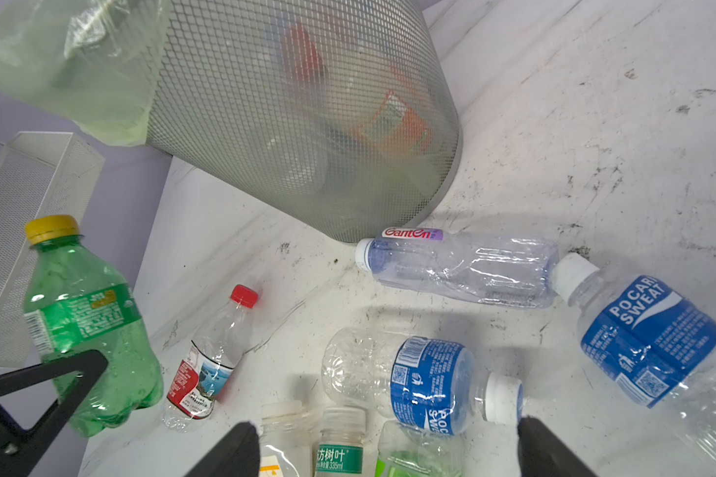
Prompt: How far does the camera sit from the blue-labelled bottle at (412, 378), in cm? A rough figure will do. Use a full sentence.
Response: The blue-labelled bottle at (412, 378) is at a depth of 24 centimetres.

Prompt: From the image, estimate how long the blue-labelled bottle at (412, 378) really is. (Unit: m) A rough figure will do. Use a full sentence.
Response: The overall length of the blue-labelled bottle at (412, 378) works out to 0.16 metres.

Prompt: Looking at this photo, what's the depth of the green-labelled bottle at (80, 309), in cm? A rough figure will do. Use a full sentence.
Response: The green-labelled bottle at (80, 309) appears at a camera distance of 24 centimetres.

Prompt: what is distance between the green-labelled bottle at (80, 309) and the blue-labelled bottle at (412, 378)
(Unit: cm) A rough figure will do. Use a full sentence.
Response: The distance separating the green-labelled bottle at (80, 309) and the blue-labelled bottle at (412, 378) is roughly 25 centimetres.

